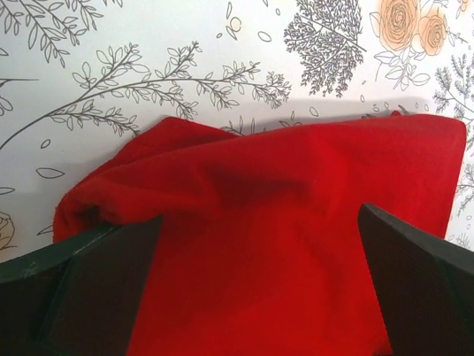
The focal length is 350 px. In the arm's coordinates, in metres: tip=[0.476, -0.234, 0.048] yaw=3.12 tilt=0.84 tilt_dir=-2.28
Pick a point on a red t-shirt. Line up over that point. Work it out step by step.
Red t-shirt: at (275, 209)
Spot straight below the gripper: (232, 196)
Error right in the image ≈ 0.026 m
Error up in the image ≈ -0.012 m
Image right, in the arm's axes = (cos(yaw), sin(yaw)) = (cos(3.12), sin(3.12)) = (-1.000, 0.022)
Image up, in the arm's axes = (-sin(yaw), cos(yaw)) = (-0.022, -1.000)
Move = error right * image right + error up * image up = 0.026 * (-1.000, 0.022) + (-0.012) * (-0.022, -1.000) = (-0.026, 0.013) m
Goal = tip + move = (0.476, -0.234) + (-0.026, 0.013) = (0.450, -0.221) m
Length of the move = sqrt((-0.026)^2 + 0.013^2) = 0.029 m
Lined up before moving (within 0.02 m)? 0.029 >= 0.02, so no
